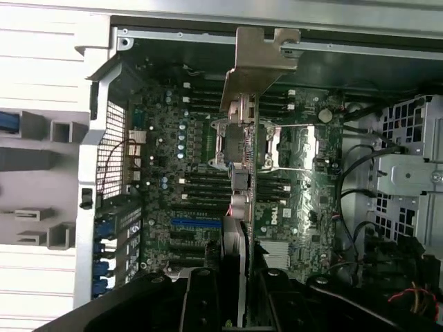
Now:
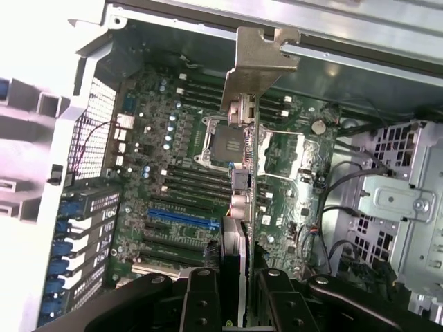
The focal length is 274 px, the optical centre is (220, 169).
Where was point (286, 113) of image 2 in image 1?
[292, 106]
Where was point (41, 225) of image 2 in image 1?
[79, 249]
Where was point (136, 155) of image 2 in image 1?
[152, 168]
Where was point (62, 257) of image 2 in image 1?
[100, 277]
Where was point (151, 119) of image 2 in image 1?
[161, 130]
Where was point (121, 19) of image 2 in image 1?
[128, 39]
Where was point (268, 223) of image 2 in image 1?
[289, 216]
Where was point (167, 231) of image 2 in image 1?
[193, 237]
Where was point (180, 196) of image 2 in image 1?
[200, 201]
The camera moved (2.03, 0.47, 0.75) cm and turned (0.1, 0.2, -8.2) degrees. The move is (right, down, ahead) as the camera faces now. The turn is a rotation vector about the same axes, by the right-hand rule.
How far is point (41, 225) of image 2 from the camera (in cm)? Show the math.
Same point in image 1: (79, 249)
Lens distortion: small
With the camera's turn undone = (79, 249) rotated by (-0.1, -0.2, 8.2) degrees = (68, 229)
Disparity in x = 68 - 41 = 27 px
Pixels from centre = 68 - 220 = -152 px
Depth = (focal length × move right - pixels from centre × move ahead) / disparity = (274 × 2.03 - (-152) × 0.75) / 27 = (556.22 - (-114)) / 27 = 670.22 / 27 = 24.8 cm
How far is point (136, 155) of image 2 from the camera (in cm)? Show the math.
Same point in image 1: (152, 168)
Lens distortion: small
With the camera's turn undone = (152, 168) rotated by (-0.1, -0.2, 8.2) degrees = (152, 159)
Disparity in x = 152 - 136 = 16 px
Pixels from centre = 152 - 220 = -68 px
Depth = (focal length × move right - pixels from centre × move ahead) / disparity = (274 × 2.03 - (-68) × 0.75) / 16 = (556.22 - (-51)) / 16 = 607.22 / 16 = 38.0 cm
